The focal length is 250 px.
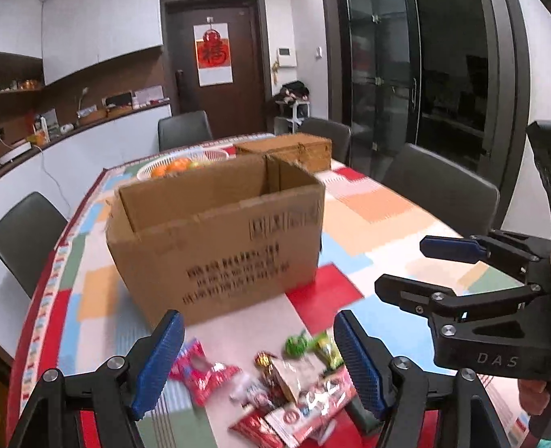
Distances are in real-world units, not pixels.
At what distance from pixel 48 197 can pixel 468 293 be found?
73.00 inches

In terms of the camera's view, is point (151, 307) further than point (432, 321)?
Yes

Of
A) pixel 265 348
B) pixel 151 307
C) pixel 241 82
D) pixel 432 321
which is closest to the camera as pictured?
pixel 432 321

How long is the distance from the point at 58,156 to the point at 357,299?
1950 mm

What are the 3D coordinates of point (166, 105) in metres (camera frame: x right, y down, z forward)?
(-0.831, -0.959, 1.673)

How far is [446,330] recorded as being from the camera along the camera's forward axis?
7.8cm

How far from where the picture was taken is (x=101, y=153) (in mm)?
1585

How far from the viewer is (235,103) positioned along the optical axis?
91.42 inches

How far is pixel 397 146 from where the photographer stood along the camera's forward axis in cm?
152.7

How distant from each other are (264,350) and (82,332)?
270 mm

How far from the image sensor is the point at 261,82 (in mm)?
2216

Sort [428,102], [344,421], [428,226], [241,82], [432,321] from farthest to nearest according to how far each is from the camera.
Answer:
[241,82]
[428,102]
[428,226]
[344,421]
[432,321]

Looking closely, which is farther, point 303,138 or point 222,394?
point 303,138

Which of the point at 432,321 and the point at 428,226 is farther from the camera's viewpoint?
the point at 428,226

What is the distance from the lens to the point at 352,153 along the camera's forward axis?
202.5cm

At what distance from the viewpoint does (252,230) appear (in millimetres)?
246

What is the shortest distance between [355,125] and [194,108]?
4.946 ft

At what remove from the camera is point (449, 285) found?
1.055 ft

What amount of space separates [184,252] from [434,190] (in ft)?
2.14

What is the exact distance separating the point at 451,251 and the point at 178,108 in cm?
243.2

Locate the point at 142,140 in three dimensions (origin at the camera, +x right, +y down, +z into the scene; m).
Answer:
(-1.036, -0.695, 1.706)

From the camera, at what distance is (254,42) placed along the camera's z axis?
204.1 cm

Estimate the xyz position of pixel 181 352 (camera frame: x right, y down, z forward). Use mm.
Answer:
(-107, 147, 244)
